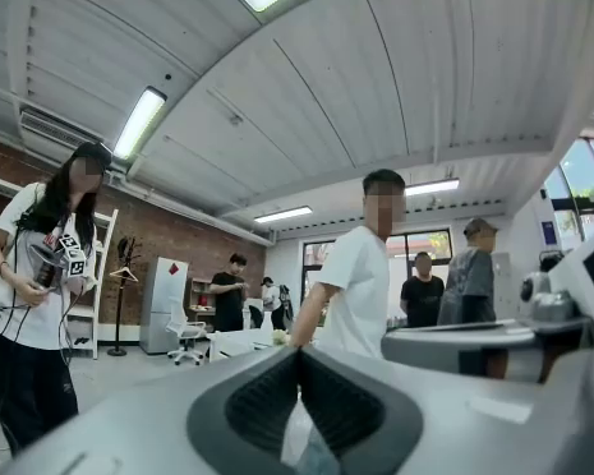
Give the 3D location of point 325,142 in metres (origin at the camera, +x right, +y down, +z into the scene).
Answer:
(0.330, -1.124, 2.155)

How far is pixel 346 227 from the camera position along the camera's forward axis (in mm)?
4318

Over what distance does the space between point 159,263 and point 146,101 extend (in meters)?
2.194

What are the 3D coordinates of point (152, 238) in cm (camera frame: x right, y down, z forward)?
(-255.2, -1.9, 295.2)

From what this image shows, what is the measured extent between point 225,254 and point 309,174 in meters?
2.705

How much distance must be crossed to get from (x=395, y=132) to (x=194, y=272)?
4.009m

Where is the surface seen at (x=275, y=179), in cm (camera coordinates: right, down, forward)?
(-33.6, -91.2, 295.6)

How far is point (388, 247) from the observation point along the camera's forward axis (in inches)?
158.51

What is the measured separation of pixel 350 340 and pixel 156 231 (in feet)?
11.930

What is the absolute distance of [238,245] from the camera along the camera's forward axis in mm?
4607

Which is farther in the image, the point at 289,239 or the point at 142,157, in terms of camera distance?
the point at 289,239

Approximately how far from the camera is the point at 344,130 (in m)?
1.960

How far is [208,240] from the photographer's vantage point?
3943mm

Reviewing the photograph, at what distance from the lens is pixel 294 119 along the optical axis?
186.6 cm

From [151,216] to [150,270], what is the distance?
38.82 inches

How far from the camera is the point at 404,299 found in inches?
64.63

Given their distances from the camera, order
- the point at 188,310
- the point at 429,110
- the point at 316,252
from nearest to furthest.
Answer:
the point at 429,110 → the point at 188,310 → the point at 316,252

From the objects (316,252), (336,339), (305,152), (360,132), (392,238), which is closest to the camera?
(336,339)

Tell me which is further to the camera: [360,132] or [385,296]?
[360,132]

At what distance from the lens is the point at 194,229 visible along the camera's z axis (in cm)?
368.6

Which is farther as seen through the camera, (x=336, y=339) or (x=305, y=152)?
(x=305, y=152)

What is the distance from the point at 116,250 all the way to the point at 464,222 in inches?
246.37

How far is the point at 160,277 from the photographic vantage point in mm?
2498
